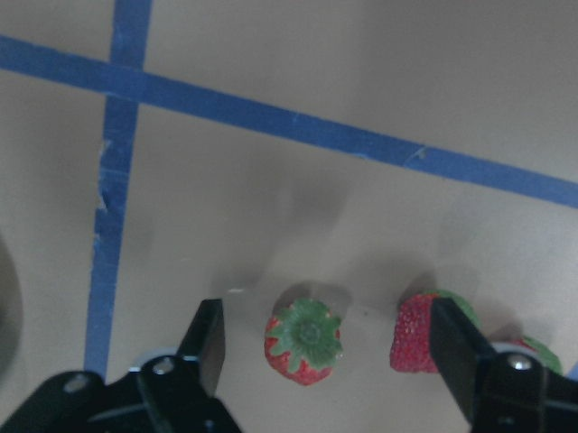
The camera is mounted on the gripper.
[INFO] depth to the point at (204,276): 0.166 m
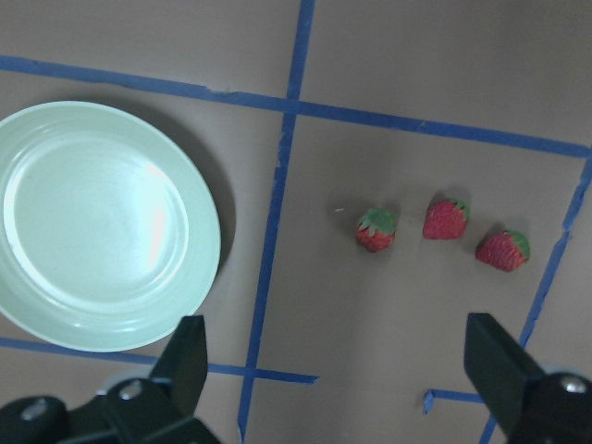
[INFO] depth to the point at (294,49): 0.305 m
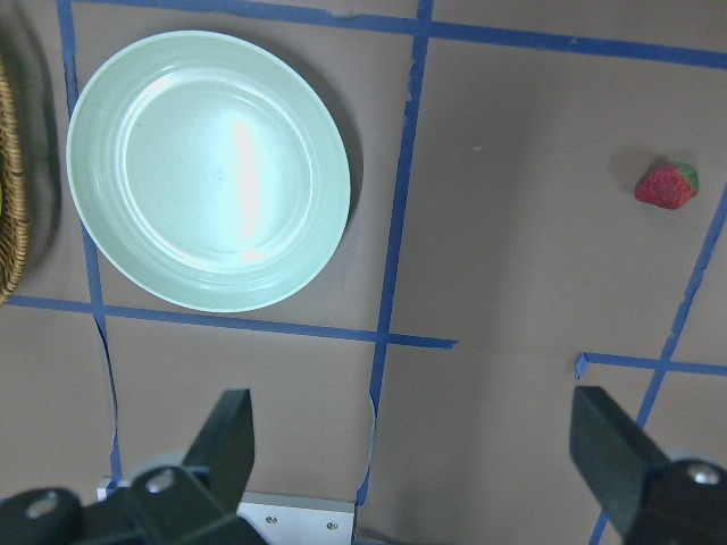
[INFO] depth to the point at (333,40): 0.352 m
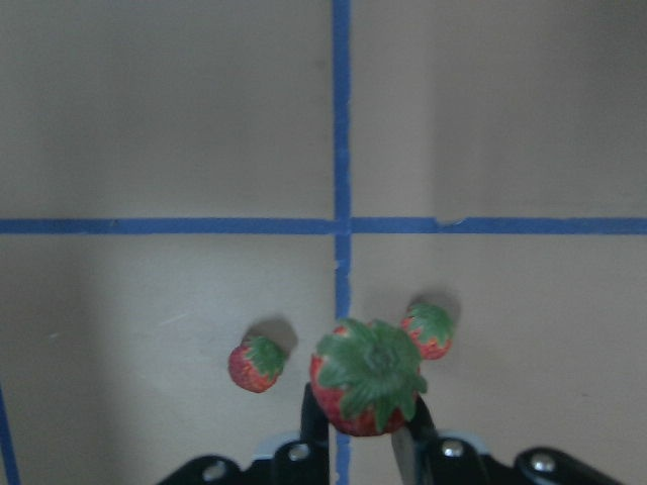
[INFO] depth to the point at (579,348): 0.282 m
